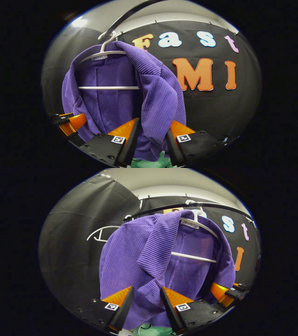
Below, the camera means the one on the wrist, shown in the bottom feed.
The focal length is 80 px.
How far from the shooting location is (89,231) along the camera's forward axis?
0.372 metres

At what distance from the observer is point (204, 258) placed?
15.8cm

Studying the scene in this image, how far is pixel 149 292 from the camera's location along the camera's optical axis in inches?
4.55

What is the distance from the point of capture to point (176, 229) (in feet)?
0.376

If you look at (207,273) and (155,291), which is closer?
(155,291)

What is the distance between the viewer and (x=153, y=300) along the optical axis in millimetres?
112

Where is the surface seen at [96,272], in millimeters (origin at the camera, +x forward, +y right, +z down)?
(460, -408, 173)

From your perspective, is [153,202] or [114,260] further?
[153,202]

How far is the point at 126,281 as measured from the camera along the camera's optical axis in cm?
13.3

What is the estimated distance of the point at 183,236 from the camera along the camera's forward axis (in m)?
0.163

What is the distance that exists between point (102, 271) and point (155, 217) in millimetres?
159

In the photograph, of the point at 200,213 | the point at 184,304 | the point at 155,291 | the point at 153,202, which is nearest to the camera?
the point at 184,304

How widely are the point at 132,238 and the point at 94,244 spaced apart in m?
0.472

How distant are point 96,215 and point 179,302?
661 millimetres

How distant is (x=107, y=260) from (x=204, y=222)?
0.255 meters

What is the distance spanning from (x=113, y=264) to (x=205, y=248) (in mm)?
231

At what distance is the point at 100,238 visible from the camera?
0.280 metres

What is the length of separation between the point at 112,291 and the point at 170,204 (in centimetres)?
32.2

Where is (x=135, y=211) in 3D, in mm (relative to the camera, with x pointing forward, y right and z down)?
(810, -173, -602)

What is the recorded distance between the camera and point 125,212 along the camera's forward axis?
2.192 feet

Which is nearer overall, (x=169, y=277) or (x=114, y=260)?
(x=114, y=260)

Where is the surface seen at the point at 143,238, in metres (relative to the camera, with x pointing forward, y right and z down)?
(0.127, -0.009, -0.029)

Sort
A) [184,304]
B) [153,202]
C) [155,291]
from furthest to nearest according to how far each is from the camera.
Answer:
1. [153,202]
2. [155,291]
3. [184,304]
